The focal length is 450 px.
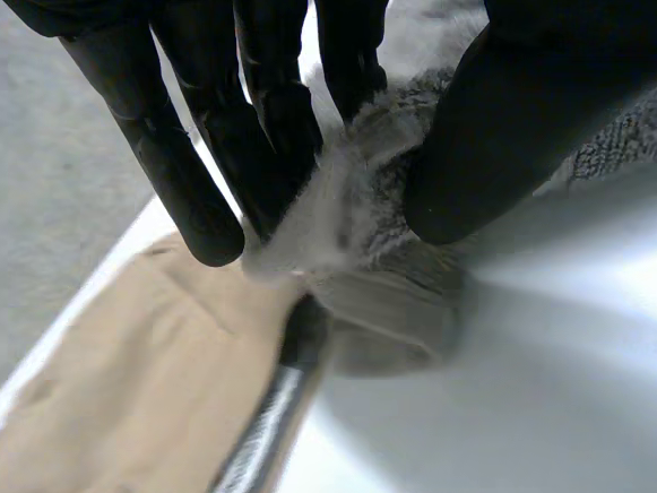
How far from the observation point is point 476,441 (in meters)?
0.13

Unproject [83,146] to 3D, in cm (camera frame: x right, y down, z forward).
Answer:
(-30.0, -12.2, 54.6)

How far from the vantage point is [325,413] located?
0.17 metres

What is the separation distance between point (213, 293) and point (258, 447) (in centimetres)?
10.6

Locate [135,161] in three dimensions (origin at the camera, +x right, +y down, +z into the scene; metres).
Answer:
(-0.252, -0.111, 0.583)

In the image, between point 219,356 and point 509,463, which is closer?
point 509,463

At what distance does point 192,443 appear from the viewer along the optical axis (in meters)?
0.20

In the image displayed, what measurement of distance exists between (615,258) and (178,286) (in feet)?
0.73

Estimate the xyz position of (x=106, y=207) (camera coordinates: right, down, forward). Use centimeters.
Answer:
(-28.4, -5.0, 57.1)

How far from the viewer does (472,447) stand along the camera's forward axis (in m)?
0.13

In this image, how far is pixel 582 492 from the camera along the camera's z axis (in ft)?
0.36

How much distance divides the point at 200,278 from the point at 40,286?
389 mm

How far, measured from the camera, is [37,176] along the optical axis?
0.53 metres

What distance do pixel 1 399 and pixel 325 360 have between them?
51.4cm

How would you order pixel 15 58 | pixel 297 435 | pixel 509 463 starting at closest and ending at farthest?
pixel 509 463 < pixel 297 435 < pixel 15 58

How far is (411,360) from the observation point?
0.16 metres

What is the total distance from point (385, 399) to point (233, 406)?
73mm

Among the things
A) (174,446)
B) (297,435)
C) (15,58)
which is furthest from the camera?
(15,58)

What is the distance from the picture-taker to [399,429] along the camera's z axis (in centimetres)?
14.7

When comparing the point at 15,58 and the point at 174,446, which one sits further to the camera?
the point at 15,58

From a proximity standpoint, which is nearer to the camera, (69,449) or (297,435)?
(297,435)

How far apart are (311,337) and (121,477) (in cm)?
11.5

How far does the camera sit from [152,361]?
0.24m
